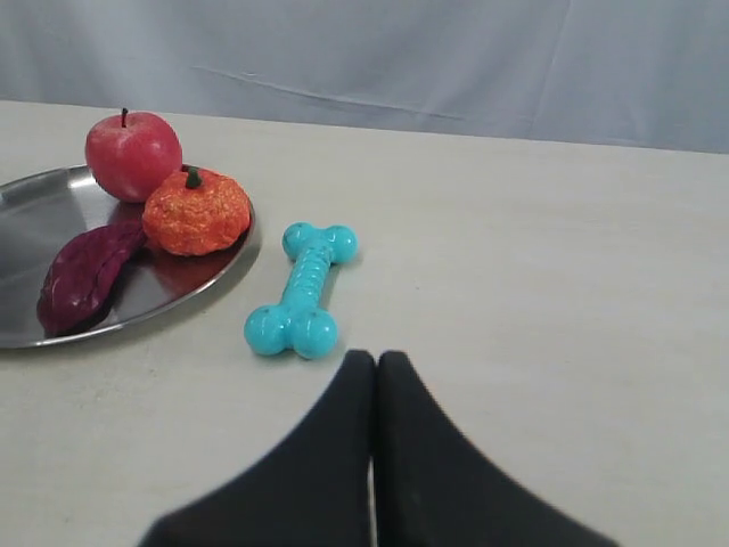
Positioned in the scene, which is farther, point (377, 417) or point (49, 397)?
point (49, 397)

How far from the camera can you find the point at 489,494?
0.219 ft

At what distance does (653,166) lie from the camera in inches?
23.19

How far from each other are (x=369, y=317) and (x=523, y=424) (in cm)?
12.5

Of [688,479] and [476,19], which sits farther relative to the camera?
[476,19]

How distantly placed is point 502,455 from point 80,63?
972mm

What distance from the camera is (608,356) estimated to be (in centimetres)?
36.5

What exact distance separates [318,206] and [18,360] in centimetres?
26.2

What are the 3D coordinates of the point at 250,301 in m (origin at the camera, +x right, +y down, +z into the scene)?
(-0.082, 0.037, 0.407)

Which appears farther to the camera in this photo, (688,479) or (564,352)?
(564,352)

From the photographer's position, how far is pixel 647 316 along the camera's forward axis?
1.305 feet

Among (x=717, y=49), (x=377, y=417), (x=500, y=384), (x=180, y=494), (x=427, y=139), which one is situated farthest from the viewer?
(x=717, y=49)

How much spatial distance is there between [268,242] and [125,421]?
0.190 meters

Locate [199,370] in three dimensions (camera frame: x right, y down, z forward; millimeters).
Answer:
(-102, 75, 353)

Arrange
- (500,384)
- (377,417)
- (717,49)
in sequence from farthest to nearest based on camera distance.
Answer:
(717,49) > (500,384) > (377,417)

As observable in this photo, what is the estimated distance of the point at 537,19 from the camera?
908mm

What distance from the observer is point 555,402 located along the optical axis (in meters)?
0.333

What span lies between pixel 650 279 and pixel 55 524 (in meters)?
0.415

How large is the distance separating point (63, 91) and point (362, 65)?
53.1cm

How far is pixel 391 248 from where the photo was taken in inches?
18.26

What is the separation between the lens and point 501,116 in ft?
3.311

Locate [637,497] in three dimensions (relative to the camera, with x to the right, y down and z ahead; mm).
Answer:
(137, 124, 284)

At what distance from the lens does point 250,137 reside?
64.7cm
